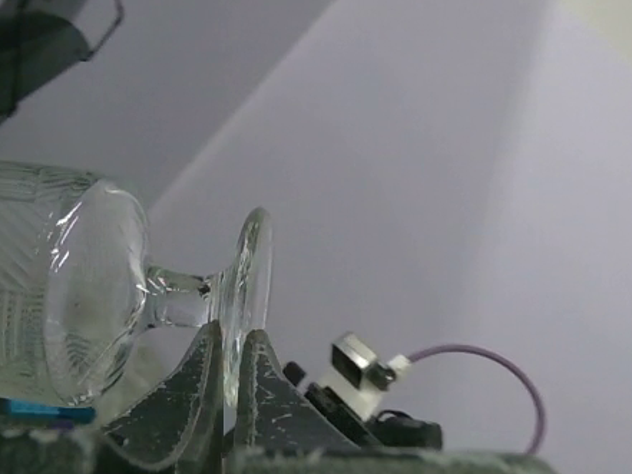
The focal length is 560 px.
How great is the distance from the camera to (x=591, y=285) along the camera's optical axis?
31.07 inches

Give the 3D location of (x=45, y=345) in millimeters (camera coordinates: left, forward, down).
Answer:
(64, 127, 26)

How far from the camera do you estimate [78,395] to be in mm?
138

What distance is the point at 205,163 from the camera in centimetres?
106.0

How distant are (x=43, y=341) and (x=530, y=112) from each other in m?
0.830

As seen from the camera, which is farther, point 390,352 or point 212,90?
point 212,90

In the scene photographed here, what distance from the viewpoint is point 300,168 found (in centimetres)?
97.7

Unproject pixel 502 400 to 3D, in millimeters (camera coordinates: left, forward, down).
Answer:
(-270, 830, 239)

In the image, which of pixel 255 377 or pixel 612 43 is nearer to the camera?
pixel 255 377

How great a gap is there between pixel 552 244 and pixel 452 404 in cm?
27.6

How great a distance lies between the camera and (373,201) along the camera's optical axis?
36.16 inches

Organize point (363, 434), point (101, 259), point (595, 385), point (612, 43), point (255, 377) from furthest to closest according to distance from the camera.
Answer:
point (612, 43)
point (595, 385)
point (363, 434)
point (101, 259)
point (255, 377)

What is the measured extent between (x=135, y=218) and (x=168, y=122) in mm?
842

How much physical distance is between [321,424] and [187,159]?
3.333ft

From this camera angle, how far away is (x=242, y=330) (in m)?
0.139

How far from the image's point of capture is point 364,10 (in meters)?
0.961

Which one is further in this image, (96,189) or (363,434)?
(363,434)

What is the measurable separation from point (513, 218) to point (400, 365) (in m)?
0.402

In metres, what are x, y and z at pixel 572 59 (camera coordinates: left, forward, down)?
(-0.355, 0.830, -0.246)

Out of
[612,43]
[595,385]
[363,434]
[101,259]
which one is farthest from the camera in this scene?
[612,43]

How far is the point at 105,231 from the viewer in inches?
5.66

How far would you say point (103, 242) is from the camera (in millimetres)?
143

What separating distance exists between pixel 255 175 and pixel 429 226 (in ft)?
1.064
